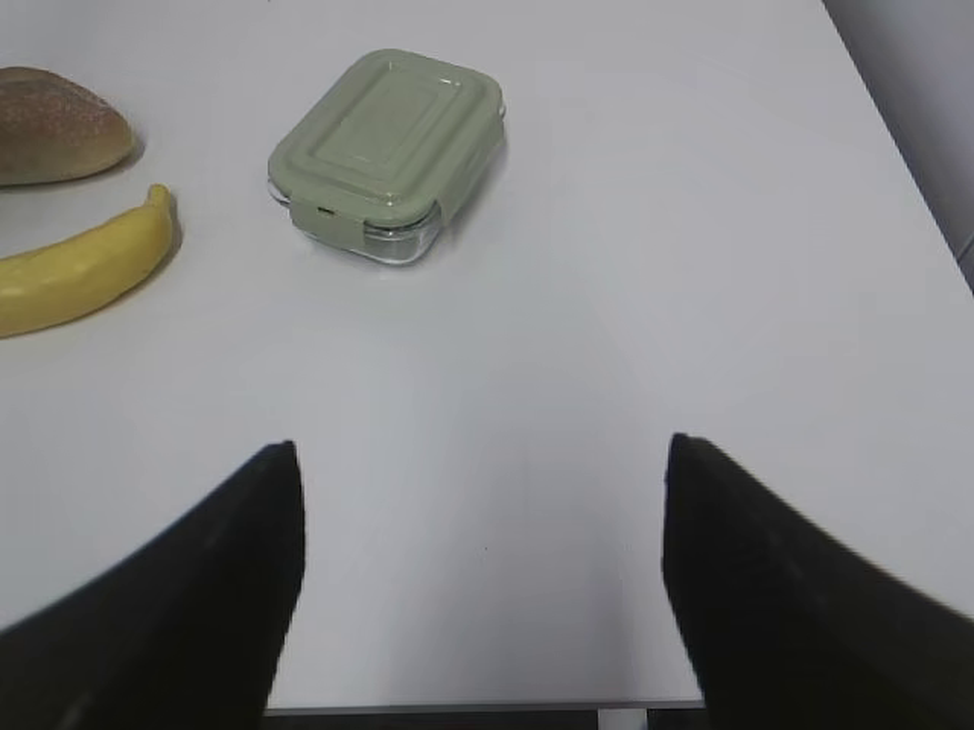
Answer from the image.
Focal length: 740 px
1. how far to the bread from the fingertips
approx. 44.0 centimeters
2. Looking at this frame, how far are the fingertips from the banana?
approx. 35.8 centimeters
